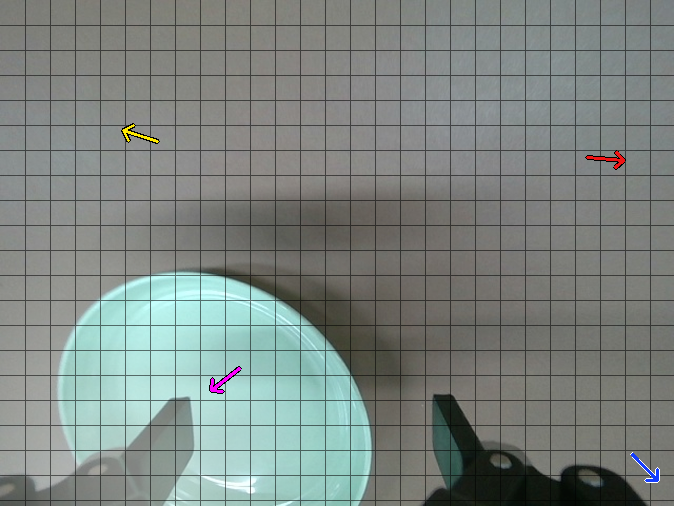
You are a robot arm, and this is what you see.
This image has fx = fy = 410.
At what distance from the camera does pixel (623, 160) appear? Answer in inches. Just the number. 7.5
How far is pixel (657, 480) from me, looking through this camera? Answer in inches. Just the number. 8.8
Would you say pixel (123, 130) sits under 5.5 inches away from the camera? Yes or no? No
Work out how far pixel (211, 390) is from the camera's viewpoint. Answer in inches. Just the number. 10.2
